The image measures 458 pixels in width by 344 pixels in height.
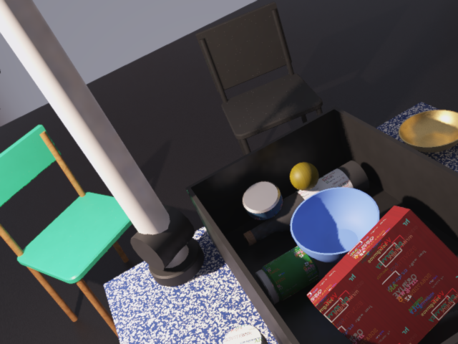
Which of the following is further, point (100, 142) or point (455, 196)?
point (100, 142)

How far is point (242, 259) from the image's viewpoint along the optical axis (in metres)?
1.05

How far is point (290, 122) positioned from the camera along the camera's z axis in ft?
9.93

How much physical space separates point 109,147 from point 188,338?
406mm

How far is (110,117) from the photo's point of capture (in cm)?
407.1

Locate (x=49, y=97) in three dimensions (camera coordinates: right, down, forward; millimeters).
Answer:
(-324, -134, 852)

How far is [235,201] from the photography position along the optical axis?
1.10 meters

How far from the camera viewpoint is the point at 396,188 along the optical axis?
101.1 centimetres

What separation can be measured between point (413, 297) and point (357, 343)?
0.11 metres

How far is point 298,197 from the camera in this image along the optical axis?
40.73 inches

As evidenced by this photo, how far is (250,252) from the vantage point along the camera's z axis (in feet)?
3.47

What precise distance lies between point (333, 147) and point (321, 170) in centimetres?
6.4

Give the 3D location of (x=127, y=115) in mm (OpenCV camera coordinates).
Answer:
(-864, -476, 3989)

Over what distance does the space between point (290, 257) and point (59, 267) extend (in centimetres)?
123.0

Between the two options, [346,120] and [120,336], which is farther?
[346,120]

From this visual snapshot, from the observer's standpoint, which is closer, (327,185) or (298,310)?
(298,310)

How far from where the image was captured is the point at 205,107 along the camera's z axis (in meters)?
3.61
